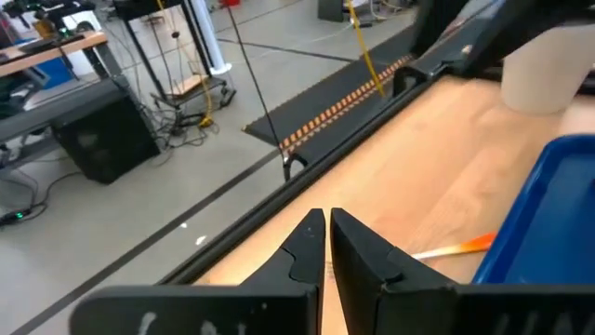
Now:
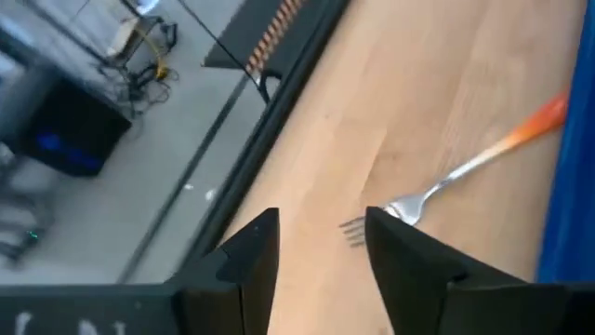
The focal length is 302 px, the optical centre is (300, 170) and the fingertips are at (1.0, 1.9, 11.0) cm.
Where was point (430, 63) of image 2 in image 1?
[422, 184]
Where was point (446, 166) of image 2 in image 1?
[413, 249]
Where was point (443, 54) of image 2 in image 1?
[433, 181]
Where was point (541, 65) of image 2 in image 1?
[491, 210]
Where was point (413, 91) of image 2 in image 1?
[405, 197]
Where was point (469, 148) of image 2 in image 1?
[431, 244]
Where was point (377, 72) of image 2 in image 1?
[385, 178]
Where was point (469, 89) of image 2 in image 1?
[441, 208]
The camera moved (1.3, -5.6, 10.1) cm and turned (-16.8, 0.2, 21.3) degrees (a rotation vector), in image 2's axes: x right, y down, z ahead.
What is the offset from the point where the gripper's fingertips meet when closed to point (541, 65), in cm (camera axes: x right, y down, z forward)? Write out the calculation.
Same point in image 1: (491, 210)
Lens distortion: small
With the camera's turn undone = (491, 210) rotated by (16.8, -0.2, -21.3) degrees = (482, 48)
Parallax in x = 482 - 541 = -59 px
Pixels from centre = 482 - 300 = 182 px
Depth = (focal length × move right - pixels from centre × move ahead) / parallax = (302 × 1.3 - 182 × 10.1) / (-59) = (392.6 - 1838.2) / (-59) = -1445.6 / (-59) = 24.5 cm
Right of the camera ≈ 19.9 cm
Down from the camera ≈ -8.7 cm
From the fingertips = (right, down, depth) - fingertips = (19.9, -8.7, 24.5) - (1.0, 1.9, 11.0) = (18.9, -10.6, 13.5) cm
If I closed now, would that point be between the fingertips? no
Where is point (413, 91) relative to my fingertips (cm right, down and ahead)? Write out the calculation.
Same point in image 1: (405, 197)
Lens distortion: small
With the camera's turn undone = (405, 197) rotated by (16.8, -0.2, -21.3) degrees = (394, 68)
Parallax in y = 68 - 91 = -23 px
Pixels from centre = 68 - 170 = -102 px
Depth = (focal length × move down - pixels from centre × move ahead) / parallax = (302 × (-5.6) - (-102) × 10.1) / (-23) = (-1691.2 - (-1030.2)) / (-23) = -661 / (-23) = 28.7 cm
Right of the camera = (x - centre x) × depth / focal length = (413 - 300) × 28.7 / 302 = 10.7 cm
Down from the camera = (y - centre y) × depth / focal length = (91 - 170) × 28.7 / 302 = -7.5 cm
From the fingertips = (right, down, depth) - fingertips = (10.7, -7.5, 28.7) - (1.0, 1.9, 11.0) = (9.7, -9.4, 17.7) cm
If I closed now, would that point be between the fingertips? no
